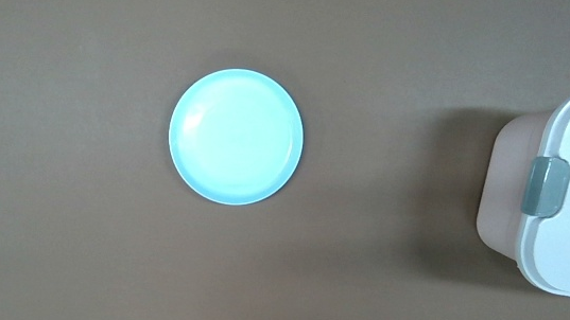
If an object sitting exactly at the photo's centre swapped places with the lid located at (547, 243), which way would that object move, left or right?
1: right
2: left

1

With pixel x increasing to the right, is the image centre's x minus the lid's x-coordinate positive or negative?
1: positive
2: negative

2

